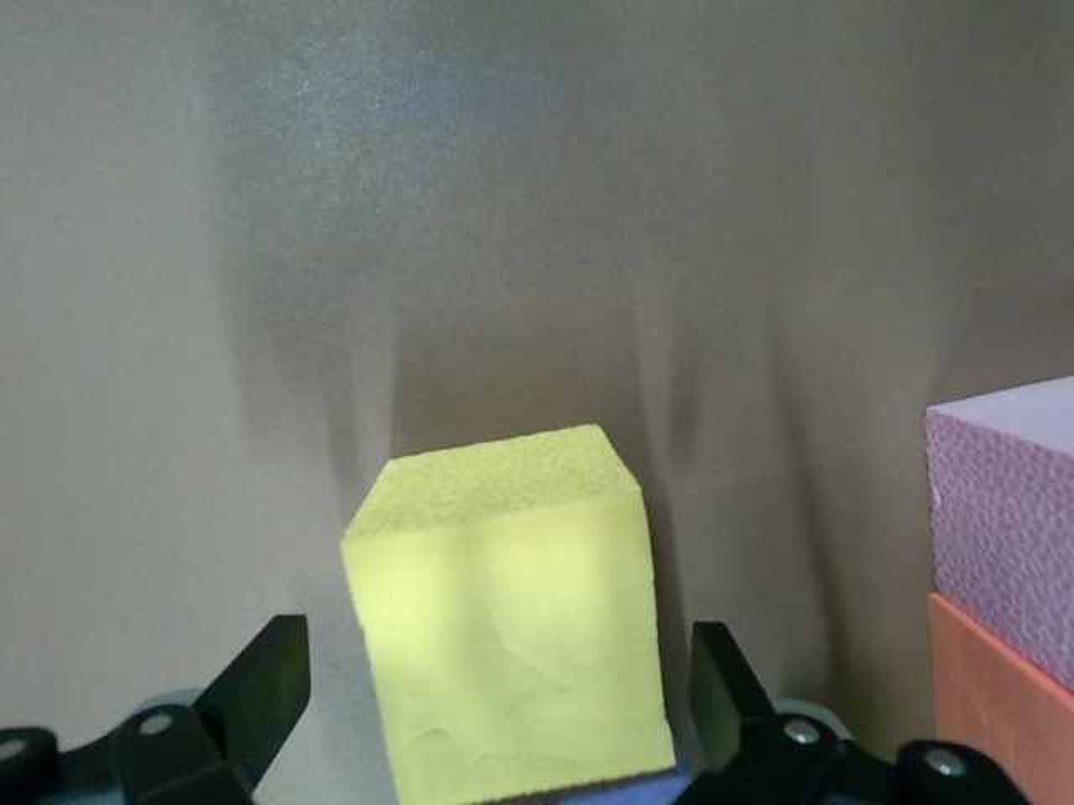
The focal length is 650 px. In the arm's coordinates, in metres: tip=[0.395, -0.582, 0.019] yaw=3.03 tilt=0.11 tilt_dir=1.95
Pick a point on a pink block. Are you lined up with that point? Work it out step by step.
Pink block: pixel (1001, 448)
Spot straight below the gripper: (501, 655)
Gap right in the picture ≈ 0.124 m
Gap up in the picture ≈ 0.051 m
Picture right, in the arm's axes = (cos(yaw), sin(yaw)) = (cos(3.03), sin(3.03)) = (-0.994, 0.111)
Picture up, in the arm's axes = (-sin(yaw), cos(yaw)) = (-0.111, -0.994)
Move = gap right × picture right + gap up × picture up = 0.124 × (-0.994, 0.111) + 0.051 × (-0.111, -0.994) = (-0.129, -0.037) m
Goal = tip + move = (0.395, -0.582) + (-0.129, -0.037) = (0.266, -0.619) m
Length of the move = √((-0.129)² + (-0.037)²) = 0.134 m
Lined up (within 0.02 m)? 0.134 ≥ 0.02, so no
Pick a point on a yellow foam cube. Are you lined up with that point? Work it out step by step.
Yellow foam cube: pixel (497, 557)
Spot straight below the gripper: (501, 655)
Gap right in the picture ≈ 0.001 m
Gap up in the picture ≈ 0.042 m
Picture right, in the arm's axes = (cos(yaw), sin(yaw)) = (cos(3.03), sin(3.03)) = (-0.994, 0.111)
Picture up, in the arm's axes = (-sin(yaw), cos(yaw)) = (-0.111, -0.994)
Move = gap right × picture right + gap up × picture up = 0.001 × (-0.994, 0.111) + 0.042 × (-0.111, -0.994) = (-0.006, -0.042) m
Goal = tip + move = (0.395, -0.582) + (-0.006, -0.042) = (0.389, -0.624) m
Length of the move = √((-0.006)² + (-0.042)²) = 0.042 m
Lined up (within 0.02 m)? 0.042 ≥ 0.02, so no
